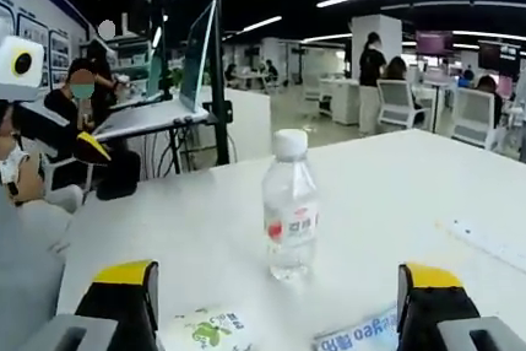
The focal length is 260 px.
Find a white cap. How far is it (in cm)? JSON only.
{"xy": [289, 141], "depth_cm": 24.2}
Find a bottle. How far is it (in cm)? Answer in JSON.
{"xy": [289, 185], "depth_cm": 24.7}
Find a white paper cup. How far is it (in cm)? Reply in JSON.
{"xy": [207, 339], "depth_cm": 15.3}
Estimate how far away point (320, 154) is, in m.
0.73
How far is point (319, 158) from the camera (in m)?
0.68
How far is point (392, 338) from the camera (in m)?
0.18
